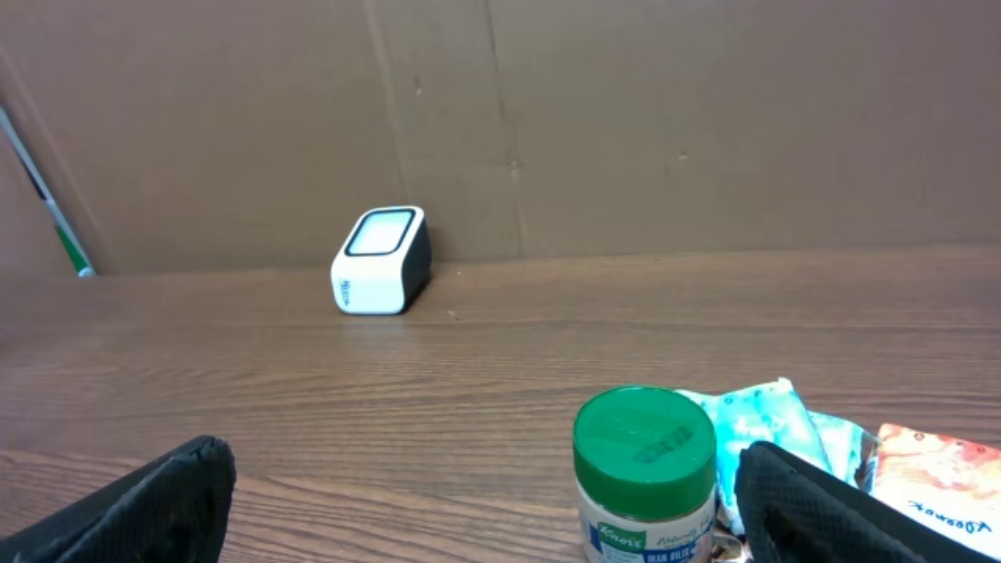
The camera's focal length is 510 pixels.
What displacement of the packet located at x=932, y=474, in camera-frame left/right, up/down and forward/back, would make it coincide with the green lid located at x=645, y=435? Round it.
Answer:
left 6 inches, up 1 inch, back 1 inch
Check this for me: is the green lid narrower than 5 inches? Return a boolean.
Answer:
true
